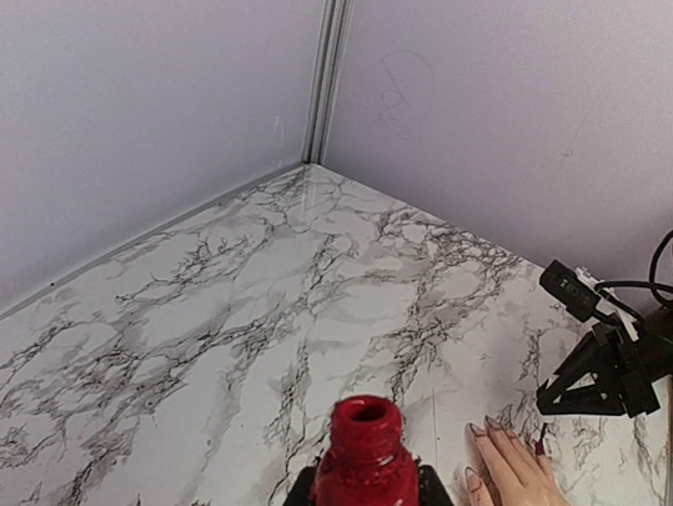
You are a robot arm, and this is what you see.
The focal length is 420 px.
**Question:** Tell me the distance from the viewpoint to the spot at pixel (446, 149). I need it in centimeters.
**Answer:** 69.1

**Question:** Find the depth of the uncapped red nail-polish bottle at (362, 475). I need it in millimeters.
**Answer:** 67

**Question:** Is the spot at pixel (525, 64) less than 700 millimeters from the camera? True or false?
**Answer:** true

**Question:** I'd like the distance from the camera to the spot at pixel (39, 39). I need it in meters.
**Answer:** 0.324

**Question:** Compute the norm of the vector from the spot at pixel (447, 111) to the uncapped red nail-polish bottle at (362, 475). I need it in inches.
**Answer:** 26.7

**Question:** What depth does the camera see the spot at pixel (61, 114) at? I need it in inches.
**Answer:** 15.3

